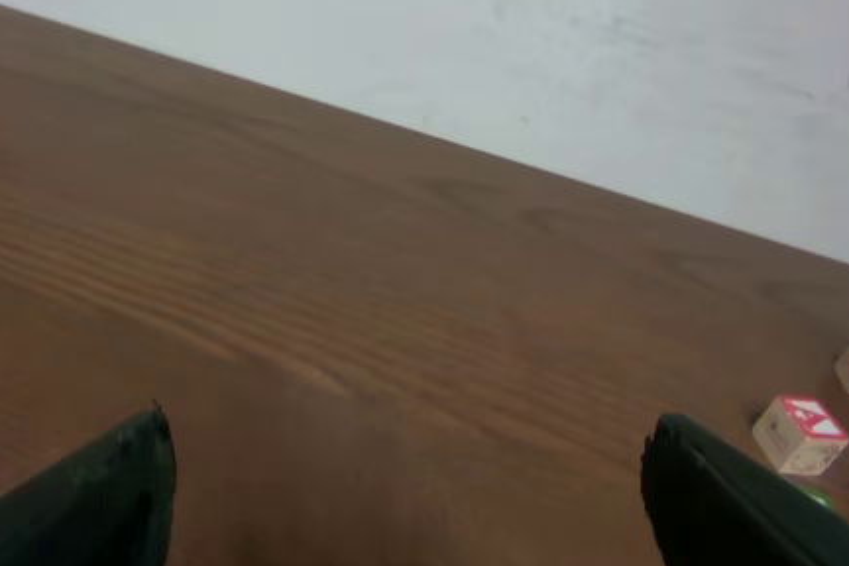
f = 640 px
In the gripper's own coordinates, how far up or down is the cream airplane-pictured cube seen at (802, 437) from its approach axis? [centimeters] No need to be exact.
Down: 18 centimetres
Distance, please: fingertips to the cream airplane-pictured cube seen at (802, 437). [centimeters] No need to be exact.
About 33 centimetres
